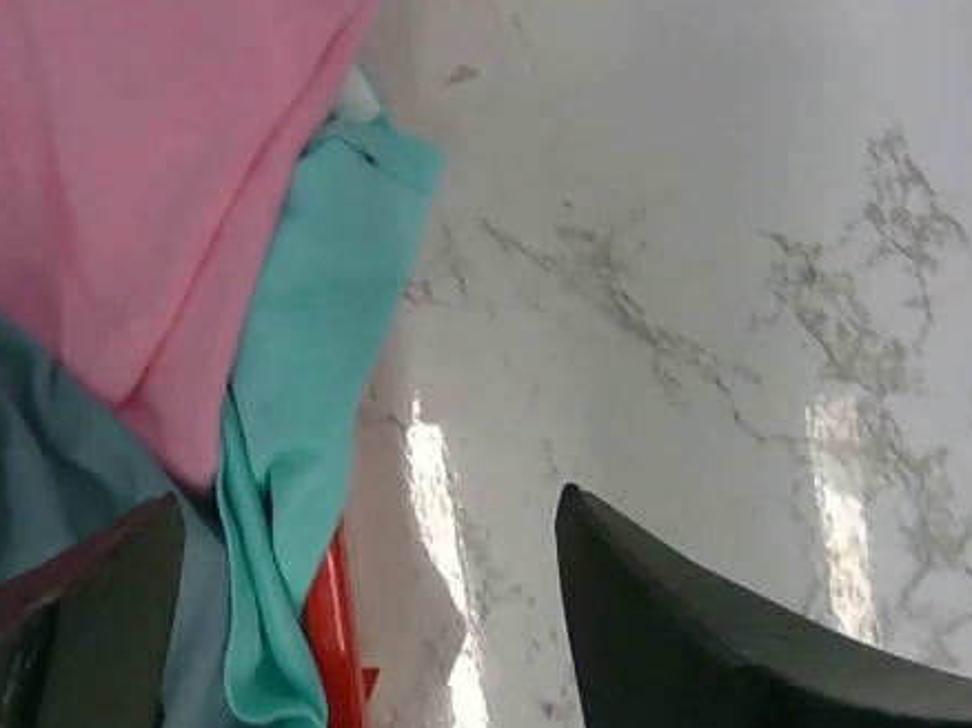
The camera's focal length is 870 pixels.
* **left/right shift for the pink cloth located at (83, 67):** 84 mm left
* **end effector to the pink cloth located at (83, 67) axial:** 159 mm
